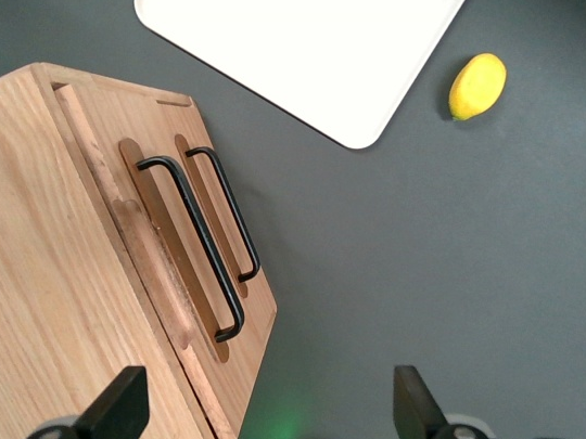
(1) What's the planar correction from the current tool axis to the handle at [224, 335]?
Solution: left: 2.0in and down: 2.6in
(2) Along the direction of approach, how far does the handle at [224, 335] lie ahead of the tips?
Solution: about 7.9in
